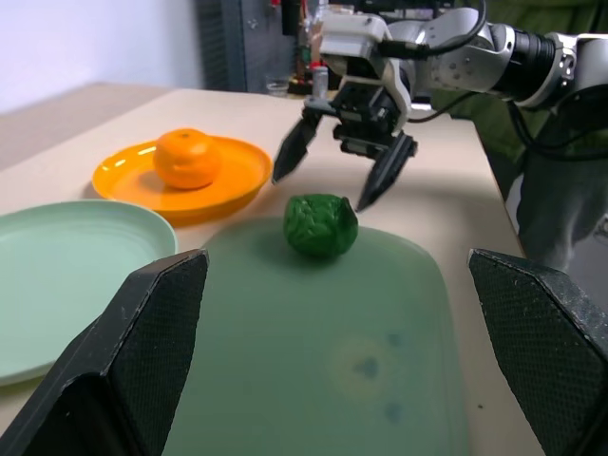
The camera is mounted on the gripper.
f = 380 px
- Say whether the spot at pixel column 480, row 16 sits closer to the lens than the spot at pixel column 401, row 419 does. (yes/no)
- no
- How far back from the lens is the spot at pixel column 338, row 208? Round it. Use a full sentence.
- The camera is separated from the spot at pixel column 338, row 208 by 30 cm.
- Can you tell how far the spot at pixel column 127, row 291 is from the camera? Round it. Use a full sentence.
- The z-distance from the camera to the spot at pixel column 127, row 291 is 7 cm.
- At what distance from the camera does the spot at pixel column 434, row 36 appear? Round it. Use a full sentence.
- The distance between the lens and the spot at pixel column 434, row 36 is 31 cm.
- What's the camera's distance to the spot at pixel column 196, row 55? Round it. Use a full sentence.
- The depth of the spot at pixel column 196, row 55 is 109 cm.
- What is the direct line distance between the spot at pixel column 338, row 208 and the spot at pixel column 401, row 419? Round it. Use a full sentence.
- Measured point to point, the spot at pixel column 338, row 208 and the spot at pixel column 401, row 419 are 16 cm apart.
